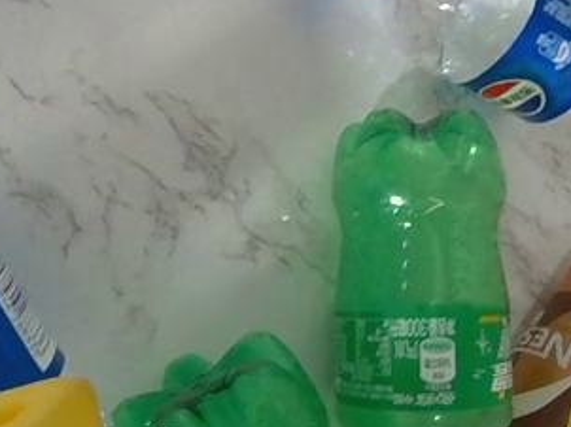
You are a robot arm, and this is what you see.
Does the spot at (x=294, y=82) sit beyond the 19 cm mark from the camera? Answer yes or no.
yes
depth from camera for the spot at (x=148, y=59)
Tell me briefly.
The camera is 25.3 cm from the spot at (x=148, y=59).
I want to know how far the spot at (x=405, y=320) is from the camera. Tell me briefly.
Roughly 22.9 cm from the viewpoint.
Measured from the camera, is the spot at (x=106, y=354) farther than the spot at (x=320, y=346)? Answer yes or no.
no
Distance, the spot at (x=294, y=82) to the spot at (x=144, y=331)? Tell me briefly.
Around 10.7 cm, point to point.
